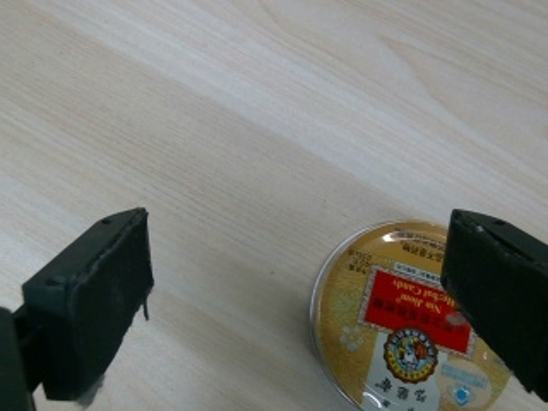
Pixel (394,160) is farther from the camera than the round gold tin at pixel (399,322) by 41 mm.
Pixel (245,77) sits 167 mm from the camera.
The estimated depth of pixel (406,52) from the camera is 175 mm.
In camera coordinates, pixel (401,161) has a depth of 163 mm.
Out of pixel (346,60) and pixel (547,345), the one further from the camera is pixel (346,60).
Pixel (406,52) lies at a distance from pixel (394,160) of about 54 mm.
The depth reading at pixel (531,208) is 162 mm.
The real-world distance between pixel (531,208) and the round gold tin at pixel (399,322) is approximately 89 mm.
